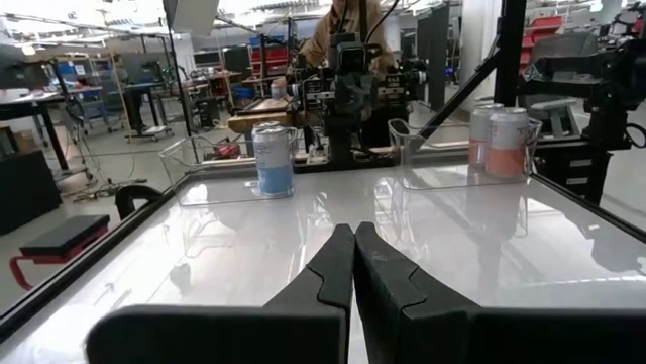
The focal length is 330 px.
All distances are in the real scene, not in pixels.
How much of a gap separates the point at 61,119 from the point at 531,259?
4.839 m

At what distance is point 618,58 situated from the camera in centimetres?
61.7

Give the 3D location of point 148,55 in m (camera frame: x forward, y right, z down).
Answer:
(4.288, -2.334, -1.714)

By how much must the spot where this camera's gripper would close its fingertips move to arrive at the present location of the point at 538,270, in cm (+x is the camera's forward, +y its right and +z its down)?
(25.8, 23.2, 7.8)

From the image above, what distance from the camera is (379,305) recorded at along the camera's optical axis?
0.073 metres

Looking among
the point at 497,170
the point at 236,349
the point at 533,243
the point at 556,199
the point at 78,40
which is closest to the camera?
the point at 236,349

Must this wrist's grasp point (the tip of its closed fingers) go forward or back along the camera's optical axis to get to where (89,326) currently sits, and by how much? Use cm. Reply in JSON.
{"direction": "forward", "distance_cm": 23.9}

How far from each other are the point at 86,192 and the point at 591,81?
3.777 meters

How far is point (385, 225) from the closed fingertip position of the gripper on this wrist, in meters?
0.402

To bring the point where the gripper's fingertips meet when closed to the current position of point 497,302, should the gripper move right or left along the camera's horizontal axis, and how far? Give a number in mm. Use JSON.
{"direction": "right", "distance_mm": 163}

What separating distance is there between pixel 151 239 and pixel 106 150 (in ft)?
14.263

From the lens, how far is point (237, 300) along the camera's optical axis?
14.46 inches

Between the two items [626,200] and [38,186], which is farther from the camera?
[38,186]

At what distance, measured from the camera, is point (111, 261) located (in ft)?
1.548

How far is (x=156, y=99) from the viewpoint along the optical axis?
4.514 meters

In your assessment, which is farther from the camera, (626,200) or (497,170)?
(626,200)

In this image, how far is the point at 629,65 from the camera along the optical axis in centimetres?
61.5

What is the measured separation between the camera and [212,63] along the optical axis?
14.906ft

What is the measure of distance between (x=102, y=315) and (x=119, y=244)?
0.609 ft

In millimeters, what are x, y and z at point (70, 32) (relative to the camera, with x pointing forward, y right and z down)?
(3810, -3006, -1788)

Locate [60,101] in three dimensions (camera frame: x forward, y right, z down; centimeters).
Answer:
(318.2, -261.1, -81.9)

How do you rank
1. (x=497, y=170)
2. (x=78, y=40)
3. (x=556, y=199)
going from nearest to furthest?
(x=556, y=199) < (x=497, y=170) < (x=78, y=40)

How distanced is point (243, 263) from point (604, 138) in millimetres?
753

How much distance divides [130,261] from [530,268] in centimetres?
52.5

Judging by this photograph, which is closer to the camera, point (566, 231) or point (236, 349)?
point (236, 349)

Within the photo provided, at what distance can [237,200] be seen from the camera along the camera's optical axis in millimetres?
647

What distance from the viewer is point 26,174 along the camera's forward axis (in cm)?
285.4
